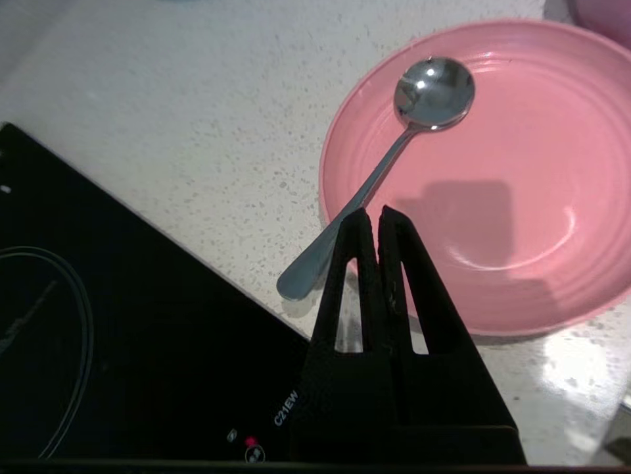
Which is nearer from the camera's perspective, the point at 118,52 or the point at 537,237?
the point at 537,237

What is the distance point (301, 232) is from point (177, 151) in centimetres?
12.2

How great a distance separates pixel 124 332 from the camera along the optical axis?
28.2 centimetres

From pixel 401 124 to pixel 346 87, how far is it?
0.056 meters

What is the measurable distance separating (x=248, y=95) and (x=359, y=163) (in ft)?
0.365

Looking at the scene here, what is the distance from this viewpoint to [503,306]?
0.217 metres

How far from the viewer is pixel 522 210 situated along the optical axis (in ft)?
0.794

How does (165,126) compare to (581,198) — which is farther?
(165,126)

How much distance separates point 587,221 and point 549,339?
0.068m

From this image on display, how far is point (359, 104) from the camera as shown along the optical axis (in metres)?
0.279

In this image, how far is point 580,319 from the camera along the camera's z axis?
0.197 metres

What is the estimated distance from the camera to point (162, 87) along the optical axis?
1.157ft

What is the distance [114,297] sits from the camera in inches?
11.58

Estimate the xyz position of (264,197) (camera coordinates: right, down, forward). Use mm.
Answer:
(-35, -26, 293)

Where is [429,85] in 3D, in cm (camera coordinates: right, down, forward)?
(7.3, -9.7, 27.4)

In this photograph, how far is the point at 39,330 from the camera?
0.299 m
